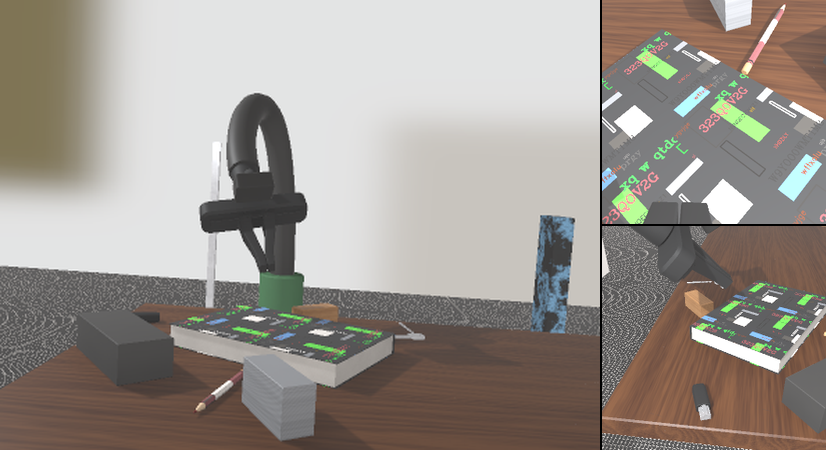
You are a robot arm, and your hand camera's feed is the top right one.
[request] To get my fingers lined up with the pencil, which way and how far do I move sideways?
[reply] right by 7.8 centimetres
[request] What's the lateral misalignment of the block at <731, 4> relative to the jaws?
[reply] right by 4.5 centimetres
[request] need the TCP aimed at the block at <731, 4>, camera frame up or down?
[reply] up
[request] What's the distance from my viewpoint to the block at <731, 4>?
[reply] 25.3 centimetres
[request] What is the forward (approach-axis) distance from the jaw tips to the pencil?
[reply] 19.0 centimetres
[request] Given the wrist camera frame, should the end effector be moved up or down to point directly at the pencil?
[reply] up
